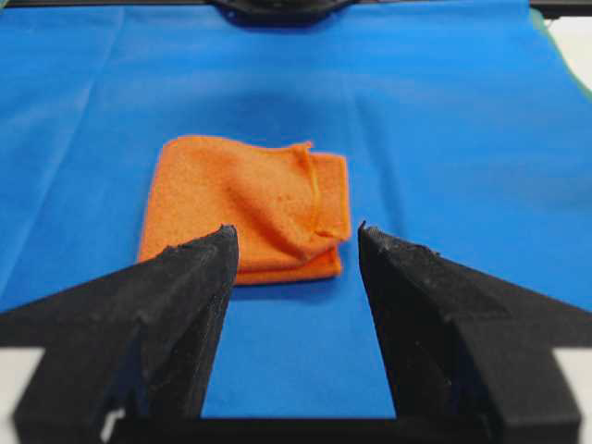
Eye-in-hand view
Find the depth of the spot at <335, 65>. (in metres) Roughly is fine.

around 0.66 m

Find the depth of the spot at <448, 58>. (in metres) Roughly is fine.

around 0.67 m

Find the depth of the spot at <588, 151>. (in metres) Roughly is fine.

around 0.54 m

Find the depth of the spot at <259, 276>. (in metres) Roughly is fine.

around 0.41 m

Find the depth of the spot at <502, 182>. (in metres) Roughly is fine.

around 0.50 m

